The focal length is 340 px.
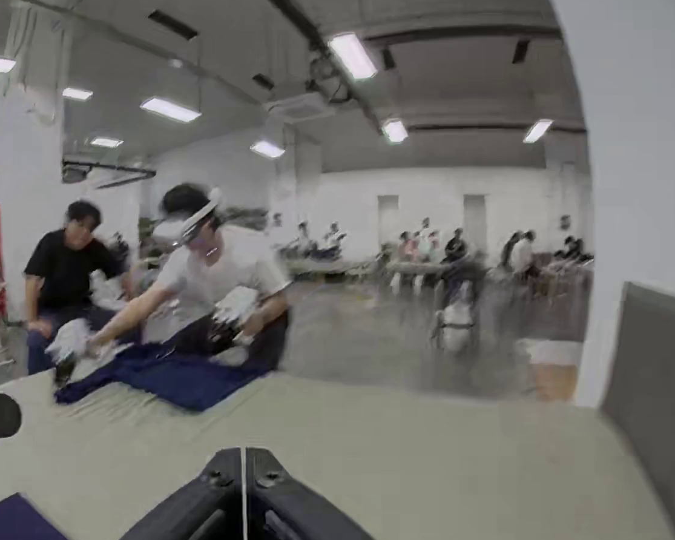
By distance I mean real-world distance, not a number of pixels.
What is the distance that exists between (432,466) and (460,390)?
5.779ft

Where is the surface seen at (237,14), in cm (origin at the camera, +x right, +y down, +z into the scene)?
(-145.8, -470.1, 504.3)

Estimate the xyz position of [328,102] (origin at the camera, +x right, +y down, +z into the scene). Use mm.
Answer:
(-27, -2863, 5561)

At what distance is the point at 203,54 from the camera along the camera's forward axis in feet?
19.976

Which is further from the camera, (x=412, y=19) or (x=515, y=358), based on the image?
(x=412, y=19)

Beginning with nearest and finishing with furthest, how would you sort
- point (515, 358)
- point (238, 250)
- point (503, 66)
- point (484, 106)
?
point (238, 250), point (515, 358), point (503, 66), point (484, 106)

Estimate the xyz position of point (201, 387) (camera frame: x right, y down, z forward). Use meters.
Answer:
(-0.418, 0.373, 0.982)

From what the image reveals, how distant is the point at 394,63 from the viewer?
284.45 inches

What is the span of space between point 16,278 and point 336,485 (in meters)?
4.670

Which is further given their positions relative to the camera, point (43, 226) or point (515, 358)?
point (43, 226)

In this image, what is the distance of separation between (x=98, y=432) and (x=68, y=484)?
217mm

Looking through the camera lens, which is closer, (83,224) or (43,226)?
(83,224)

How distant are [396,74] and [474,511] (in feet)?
29.091

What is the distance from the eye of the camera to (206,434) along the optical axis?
0.722m

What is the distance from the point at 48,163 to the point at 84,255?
10.569 ft

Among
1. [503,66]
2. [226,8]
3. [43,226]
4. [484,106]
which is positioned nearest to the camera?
[43,226]

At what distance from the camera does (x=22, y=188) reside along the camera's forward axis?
302.3cm

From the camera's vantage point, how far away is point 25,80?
9.123ft

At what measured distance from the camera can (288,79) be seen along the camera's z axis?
25.018 feet

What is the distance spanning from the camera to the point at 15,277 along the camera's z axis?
2993 mm

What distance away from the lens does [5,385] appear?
2.528ft

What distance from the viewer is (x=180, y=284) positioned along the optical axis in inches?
54.46

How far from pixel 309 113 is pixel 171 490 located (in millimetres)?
6266
